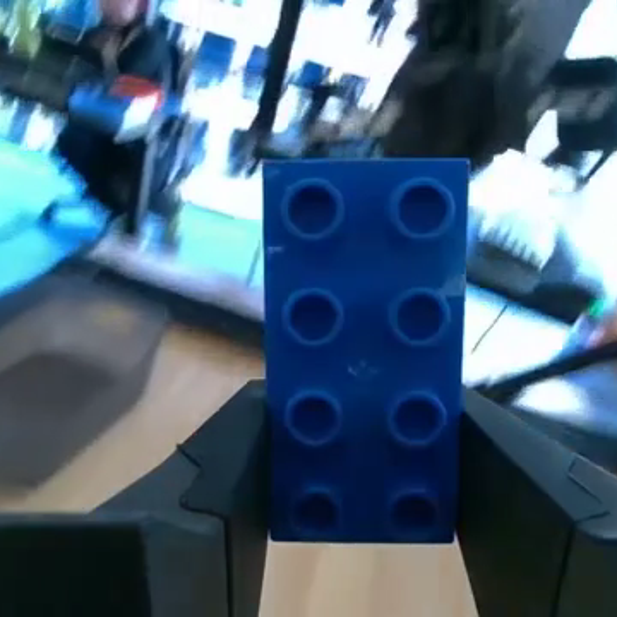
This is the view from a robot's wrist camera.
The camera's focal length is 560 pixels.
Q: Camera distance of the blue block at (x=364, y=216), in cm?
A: 8.7 cm
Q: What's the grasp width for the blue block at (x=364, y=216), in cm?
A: 3.1 cm
